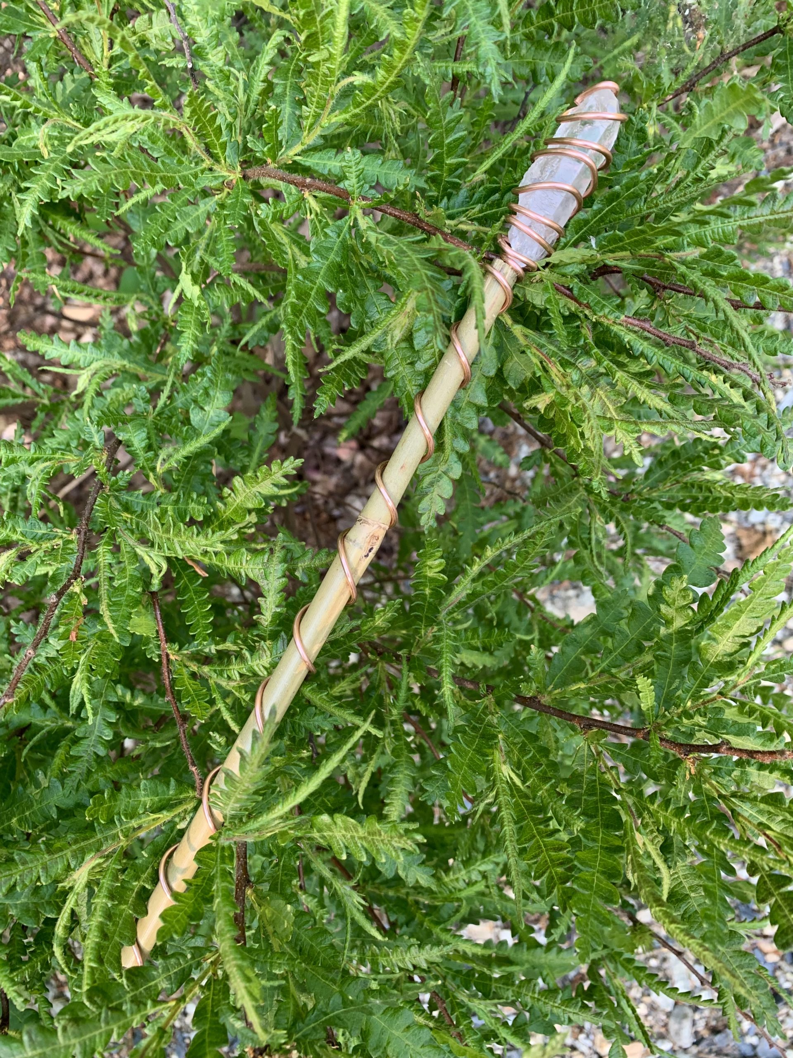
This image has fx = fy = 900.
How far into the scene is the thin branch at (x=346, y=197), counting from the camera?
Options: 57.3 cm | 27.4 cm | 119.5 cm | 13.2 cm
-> 27.4 cm
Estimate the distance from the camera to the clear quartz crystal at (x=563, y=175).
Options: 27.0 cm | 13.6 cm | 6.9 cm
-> 27.0 cm
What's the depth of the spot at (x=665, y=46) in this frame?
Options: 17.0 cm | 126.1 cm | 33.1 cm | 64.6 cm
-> 33.1 cm
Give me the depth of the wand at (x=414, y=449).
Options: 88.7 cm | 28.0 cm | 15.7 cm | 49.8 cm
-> 28.0 cm
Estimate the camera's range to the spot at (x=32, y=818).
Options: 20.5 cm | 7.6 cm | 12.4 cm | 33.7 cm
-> 33.7 cm
